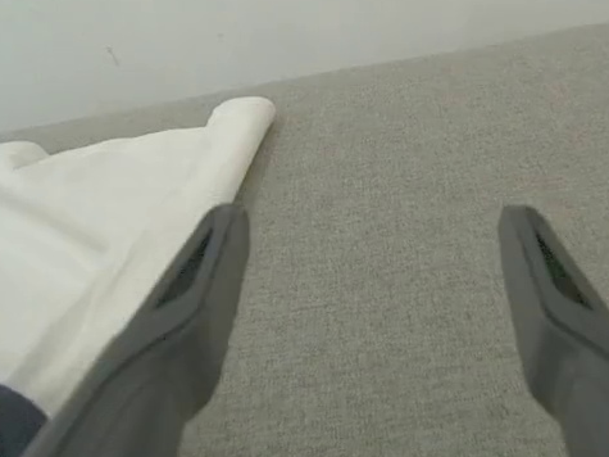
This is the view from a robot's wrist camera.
Camera-to-spot at [476, 304] range? (in inches) Tell me briefly.
Estimated at 9.6 in.

What is the depth separation between the spot at [325, 222] and the spot at [199, 100], the farther of the two? (in inches) Tell me briefly.
The spot at [199, 100] sits 6.8 in further back.

Say which is more distant from the camera: the spot at [599, 227] or the spot at [292, 130]. Tell me briefly.
the spot at [292, 130]

Checking: how far is the spot at [403, 416] from my camera right now? (in inches) Tell me briefly.
The spot at [403, 416] sits about 8.6 in away.

Is the camera more than 35 in away from the spot at [159, 143]? True or false?
False.

Please compute the straight-line distance between the spot at [159, 143] and the spot at [599, 227]. (in inches) Tell me briefly.
approx 10.4 in

Measure the spot at [403, 416] to the spot at [476, 304], straight line. (in inches) Tell me briefly.
It comes to 2.1 in.

